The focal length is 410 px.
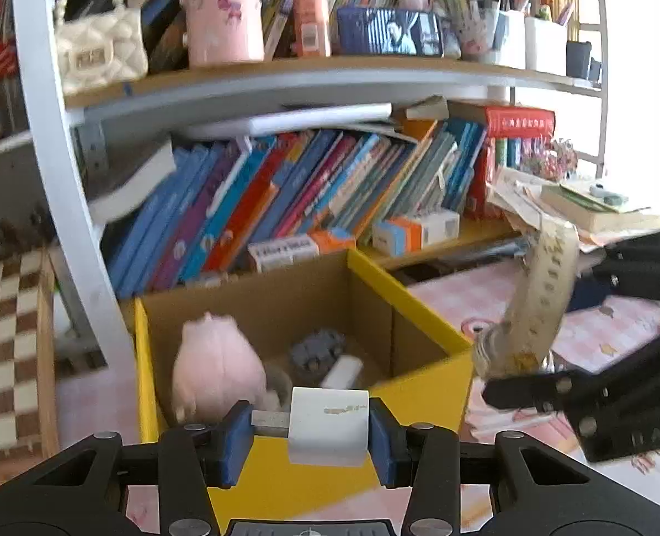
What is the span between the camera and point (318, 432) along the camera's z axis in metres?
0.127

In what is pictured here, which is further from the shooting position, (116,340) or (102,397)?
(116,340)

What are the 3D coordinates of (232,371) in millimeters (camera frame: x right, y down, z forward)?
(-75, 79, 303)

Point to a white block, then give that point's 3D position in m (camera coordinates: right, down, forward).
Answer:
(328, 427), at (0.000, 0.052, 0.128)

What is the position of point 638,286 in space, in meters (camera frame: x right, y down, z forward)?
(0.160, 0.005, 0.169)

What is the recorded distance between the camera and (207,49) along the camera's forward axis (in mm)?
386

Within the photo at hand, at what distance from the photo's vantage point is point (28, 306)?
37.8 cm

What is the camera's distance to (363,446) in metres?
0.125

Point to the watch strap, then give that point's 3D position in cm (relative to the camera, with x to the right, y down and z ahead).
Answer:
(545, 287), at (9.1, 0.6, 15.8)

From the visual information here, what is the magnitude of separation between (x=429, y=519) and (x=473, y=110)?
78.3 cm

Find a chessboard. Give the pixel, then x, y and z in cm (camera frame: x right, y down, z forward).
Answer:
(4,353), at (-35.0, 8.3, 33.5)

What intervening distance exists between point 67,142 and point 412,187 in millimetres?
505

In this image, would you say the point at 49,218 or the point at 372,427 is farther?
the point at 49,218

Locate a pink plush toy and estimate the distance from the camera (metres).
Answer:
(216, 363), 0.302 metres

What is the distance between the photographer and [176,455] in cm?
8.0

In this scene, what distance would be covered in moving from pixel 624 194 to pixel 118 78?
2.506 feet

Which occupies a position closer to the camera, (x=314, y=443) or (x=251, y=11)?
(x=314, y=443)

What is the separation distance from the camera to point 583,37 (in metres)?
0.641

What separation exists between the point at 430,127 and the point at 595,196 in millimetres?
299

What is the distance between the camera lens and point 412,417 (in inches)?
10.94

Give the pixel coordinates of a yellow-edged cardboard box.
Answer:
(421, 380)

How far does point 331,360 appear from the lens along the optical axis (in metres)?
0.400
